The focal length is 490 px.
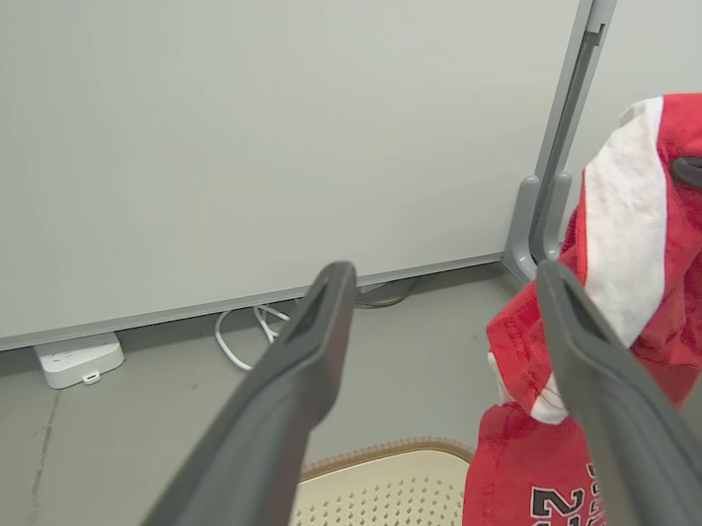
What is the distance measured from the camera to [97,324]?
28.49 inches

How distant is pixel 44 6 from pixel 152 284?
0.343 m

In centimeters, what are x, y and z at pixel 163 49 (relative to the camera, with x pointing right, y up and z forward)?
(-19.6, 22.8, 55.2)

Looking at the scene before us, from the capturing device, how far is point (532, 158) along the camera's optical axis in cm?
77.8

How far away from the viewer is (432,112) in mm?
679

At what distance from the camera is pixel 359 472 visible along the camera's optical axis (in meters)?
0.467

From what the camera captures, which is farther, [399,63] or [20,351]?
[20,351]

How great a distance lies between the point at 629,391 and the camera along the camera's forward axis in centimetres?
6.1

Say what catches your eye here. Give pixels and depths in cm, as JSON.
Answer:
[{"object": "hanging garment", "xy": [639, 226], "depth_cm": 17.7}]

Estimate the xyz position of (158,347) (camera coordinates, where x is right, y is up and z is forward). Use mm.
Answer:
(-279, -124, 799)

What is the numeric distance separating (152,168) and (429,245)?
418 millimetres

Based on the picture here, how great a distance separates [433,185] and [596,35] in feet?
1.148

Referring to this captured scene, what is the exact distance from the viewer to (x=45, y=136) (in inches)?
22.54

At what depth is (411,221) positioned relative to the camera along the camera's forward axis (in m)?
0.779

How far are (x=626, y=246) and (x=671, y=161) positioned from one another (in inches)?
1.70

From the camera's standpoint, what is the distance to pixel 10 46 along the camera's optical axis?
518mm

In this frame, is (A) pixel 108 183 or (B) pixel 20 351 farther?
(B) pixel 20 351
